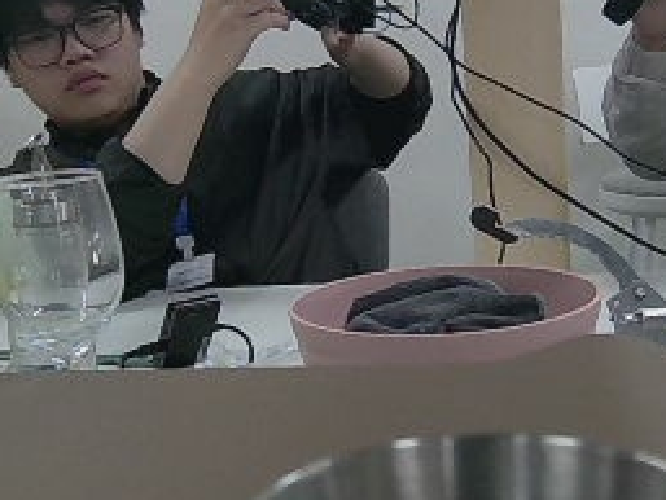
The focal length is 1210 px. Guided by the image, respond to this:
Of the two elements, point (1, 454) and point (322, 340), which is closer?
point (1, 454)

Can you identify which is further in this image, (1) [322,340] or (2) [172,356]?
(2) [172,356]

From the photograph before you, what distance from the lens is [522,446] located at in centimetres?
13.7

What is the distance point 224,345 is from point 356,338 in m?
0.366

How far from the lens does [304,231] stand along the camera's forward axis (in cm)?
144.4

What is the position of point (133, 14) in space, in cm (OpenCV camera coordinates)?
(-22.6, -26.7, 137.8)

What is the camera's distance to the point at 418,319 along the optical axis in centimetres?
70.7

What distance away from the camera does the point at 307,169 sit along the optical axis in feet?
4.746

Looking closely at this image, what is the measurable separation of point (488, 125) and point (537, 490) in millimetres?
1031

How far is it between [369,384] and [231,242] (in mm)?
895

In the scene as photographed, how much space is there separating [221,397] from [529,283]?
32.0 centimetres

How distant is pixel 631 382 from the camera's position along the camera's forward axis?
52.3cm

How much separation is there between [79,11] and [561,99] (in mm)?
537

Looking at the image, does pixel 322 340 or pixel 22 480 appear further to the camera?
pixel 322 340

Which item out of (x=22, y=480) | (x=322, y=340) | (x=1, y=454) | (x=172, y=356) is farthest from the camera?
(x=172, y=356)

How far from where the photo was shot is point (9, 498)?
45.2 centimetres

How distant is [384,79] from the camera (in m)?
1.391

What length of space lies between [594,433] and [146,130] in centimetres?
90.2

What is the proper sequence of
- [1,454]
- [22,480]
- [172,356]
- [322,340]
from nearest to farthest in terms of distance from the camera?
[22,480], [1,454], [322,340], [172,356]

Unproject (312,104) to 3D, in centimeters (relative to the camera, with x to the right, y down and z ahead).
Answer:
(-2.5, -17.5, 146.2)

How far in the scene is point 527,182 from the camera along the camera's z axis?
115.2 cm

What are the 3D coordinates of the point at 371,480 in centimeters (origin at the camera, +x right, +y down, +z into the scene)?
(0.4, 2.6, 13.7)

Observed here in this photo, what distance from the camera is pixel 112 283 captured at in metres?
0.711
